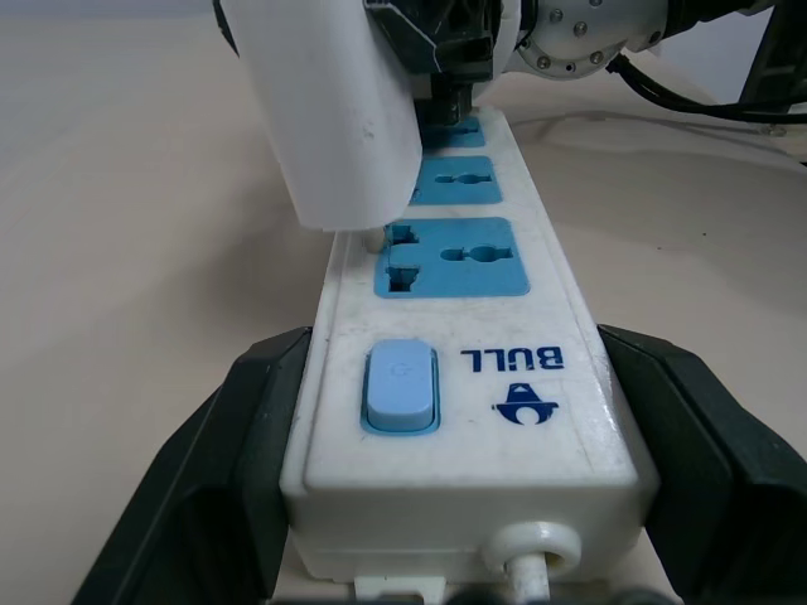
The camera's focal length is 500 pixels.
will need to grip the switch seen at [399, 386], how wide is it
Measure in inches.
about 0.5 in

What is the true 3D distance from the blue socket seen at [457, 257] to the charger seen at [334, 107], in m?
about 0.051 m

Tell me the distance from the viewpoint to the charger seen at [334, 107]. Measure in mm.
about 82 mm

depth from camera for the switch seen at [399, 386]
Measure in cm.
about 8.1 cm

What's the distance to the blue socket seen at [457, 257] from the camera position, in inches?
about 4.8 in

